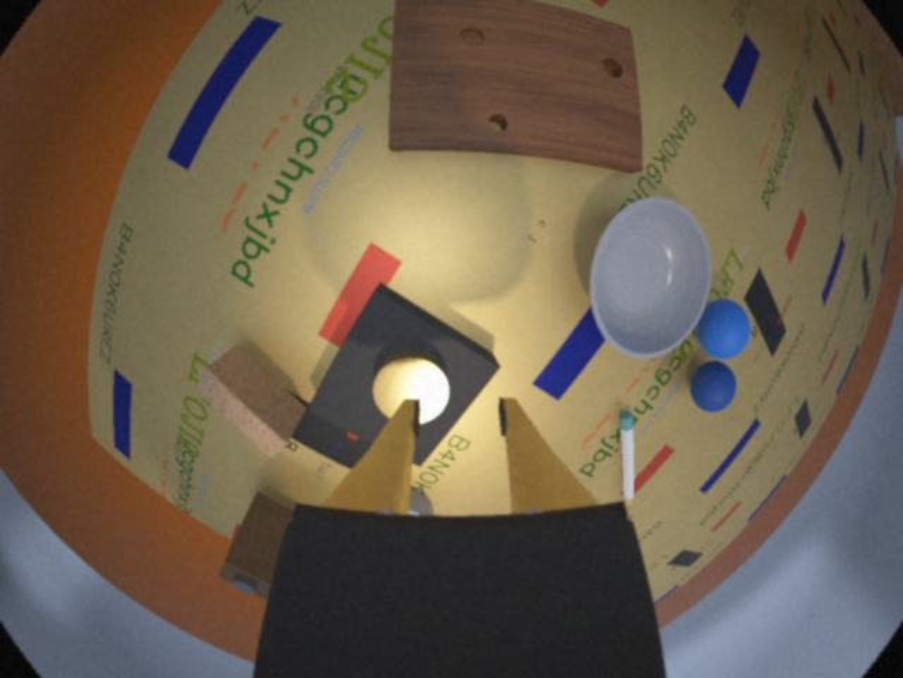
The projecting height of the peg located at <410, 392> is 11mm.
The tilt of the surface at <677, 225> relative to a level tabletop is 57 degrees.
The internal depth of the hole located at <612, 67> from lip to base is 10mm.
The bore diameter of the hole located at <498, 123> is 10mm.
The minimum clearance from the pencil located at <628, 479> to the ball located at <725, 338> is 71mm.
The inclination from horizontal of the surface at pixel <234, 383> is 89 degrees.
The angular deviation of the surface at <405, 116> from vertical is 90 degrees.
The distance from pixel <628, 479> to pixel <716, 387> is 104mm.
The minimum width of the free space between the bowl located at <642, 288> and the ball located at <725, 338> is 16mm.
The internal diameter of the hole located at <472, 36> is 13mm.
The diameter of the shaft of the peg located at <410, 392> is 37mm.
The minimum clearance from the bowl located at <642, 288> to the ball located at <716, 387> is 49mm.
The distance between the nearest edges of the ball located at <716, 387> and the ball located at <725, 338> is 6mm.
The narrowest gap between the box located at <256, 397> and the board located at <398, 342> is 13mm.
